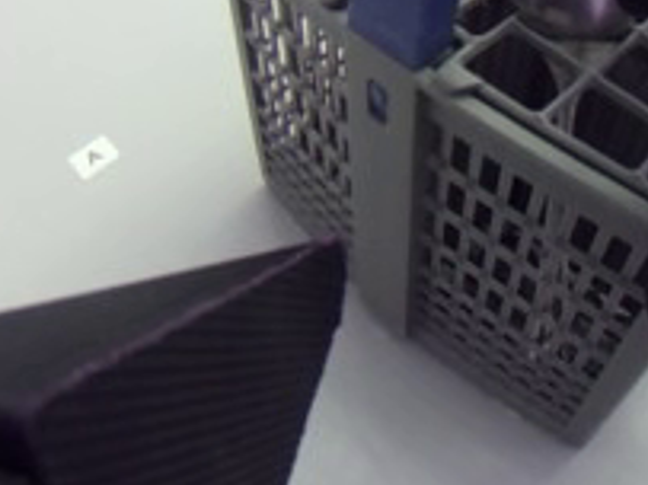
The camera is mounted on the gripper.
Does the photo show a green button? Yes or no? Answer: no
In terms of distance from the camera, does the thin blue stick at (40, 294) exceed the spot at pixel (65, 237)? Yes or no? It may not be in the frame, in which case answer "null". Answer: null
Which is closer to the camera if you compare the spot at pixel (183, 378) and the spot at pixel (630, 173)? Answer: The spot at pixel (183, 378) is closest.
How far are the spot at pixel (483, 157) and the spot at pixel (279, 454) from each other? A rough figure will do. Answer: Roughly 6 centimetres.
